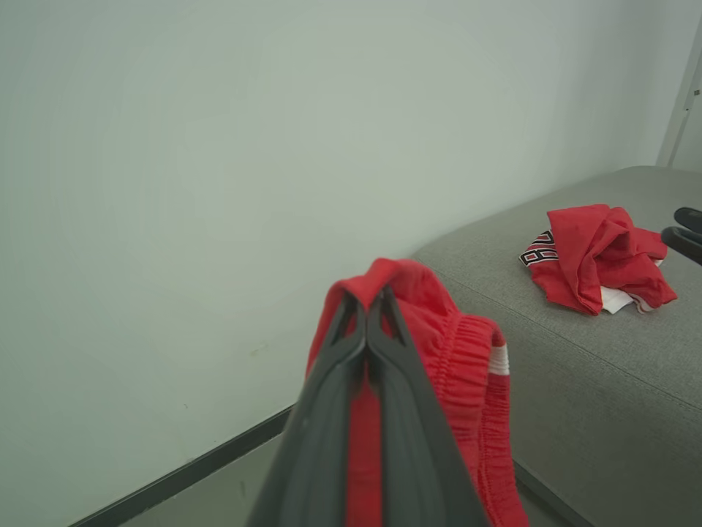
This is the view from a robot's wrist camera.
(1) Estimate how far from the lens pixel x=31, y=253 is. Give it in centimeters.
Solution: 37.3
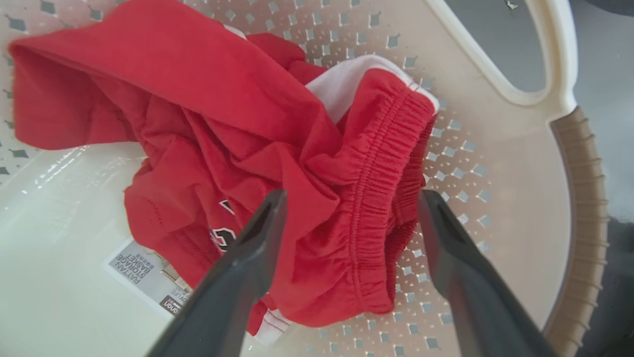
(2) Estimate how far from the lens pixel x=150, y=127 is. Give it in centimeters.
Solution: 17.2
